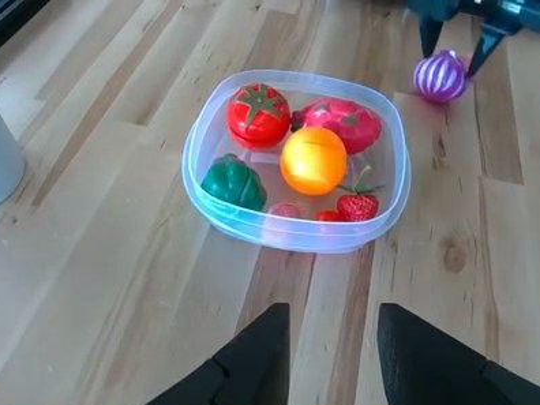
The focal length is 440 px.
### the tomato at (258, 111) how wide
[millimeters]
I'd say 51 millimetres.

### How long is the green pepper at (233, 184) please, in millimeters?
45 millimetres end to end.

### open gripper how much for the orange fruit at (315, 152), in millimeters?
Best guess: 49 millimetres.

